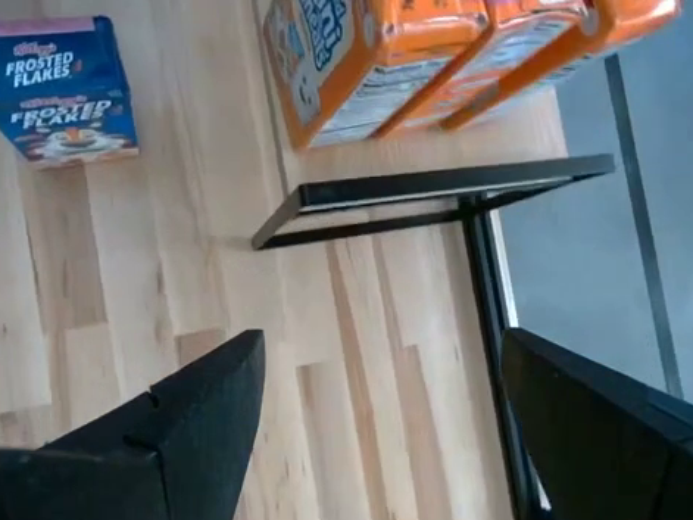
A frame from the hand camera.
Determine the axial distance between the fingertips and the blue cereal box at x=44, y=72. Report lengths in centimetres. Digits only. 16.6
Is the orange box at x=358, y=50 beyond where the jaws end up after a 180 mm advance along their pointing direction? nope
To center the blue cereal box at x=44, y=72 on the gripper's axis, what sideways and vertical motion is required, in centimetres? left 16.4, up 6.3
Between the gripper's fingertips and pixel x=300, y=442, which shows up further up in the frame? the gripper's fingertips
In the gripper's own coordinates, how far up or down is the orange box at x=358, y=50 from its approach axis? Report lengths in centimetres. up 6.8
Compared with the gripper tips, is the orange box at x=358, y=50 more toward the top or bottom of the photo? top
